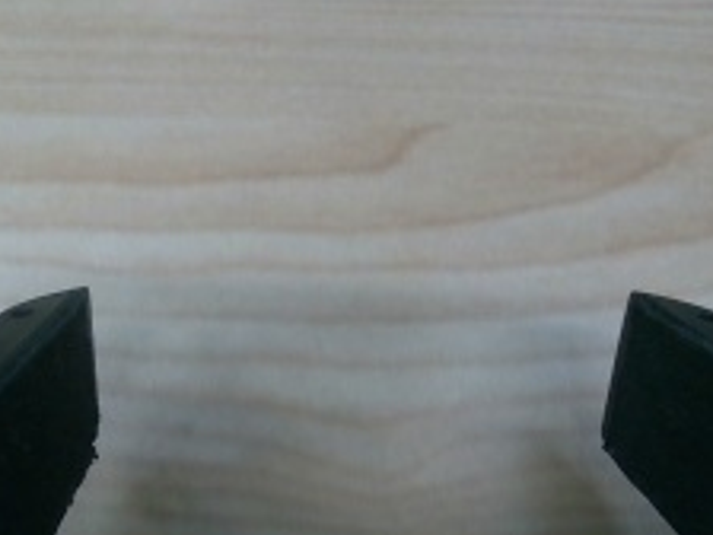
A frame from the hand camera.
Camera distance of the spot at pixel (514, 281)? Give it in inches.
5.2 inches, roughly.
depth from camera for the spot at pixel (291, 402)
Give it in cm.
Depth: 11.5 centimeters.
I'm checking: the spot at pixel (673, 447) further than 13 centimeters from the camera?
Nope
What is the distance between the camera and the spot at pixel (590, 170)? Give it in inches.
Its depth is about 5.8 inches.
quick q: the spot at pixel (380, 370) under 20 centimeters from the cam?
Yep
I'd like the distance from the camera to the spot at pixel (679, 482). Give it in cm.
8.4 centimeters.
